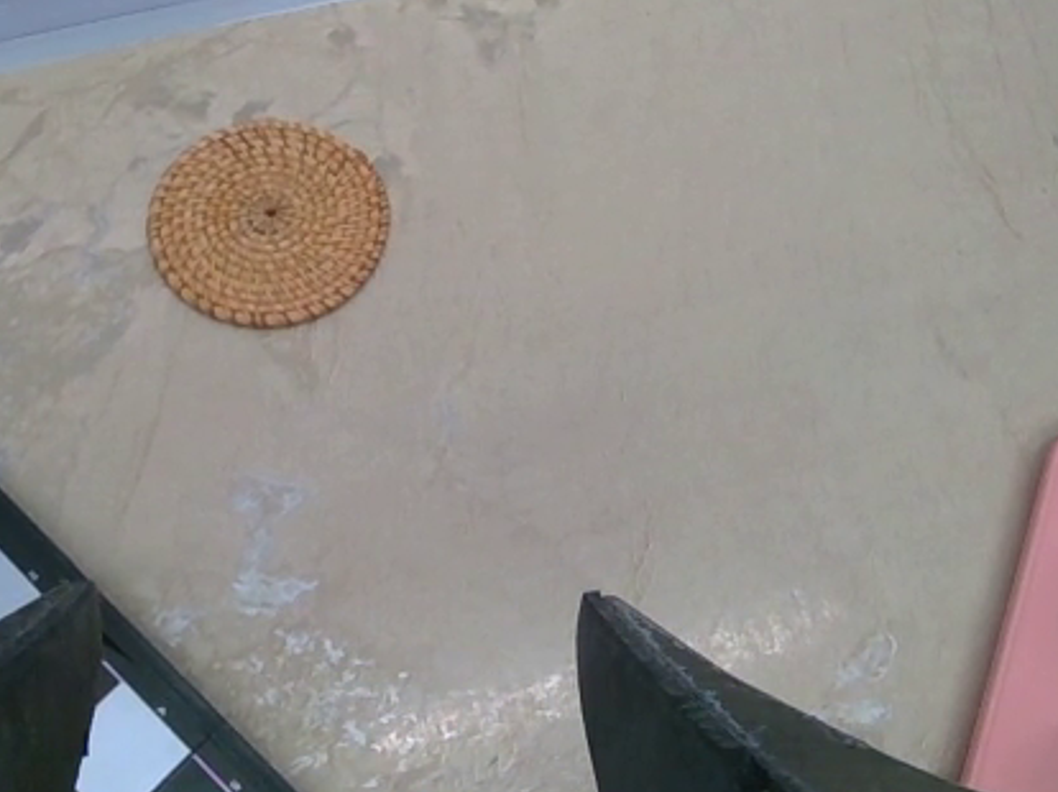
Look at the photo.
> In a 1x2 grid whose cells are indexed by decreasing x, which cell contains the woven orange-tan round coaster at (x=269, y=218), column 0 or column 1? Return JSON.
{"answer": "column 1"}
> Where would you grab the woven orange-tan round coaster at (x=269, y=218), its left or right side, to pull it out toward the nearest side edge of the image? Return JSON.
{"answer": "left"}
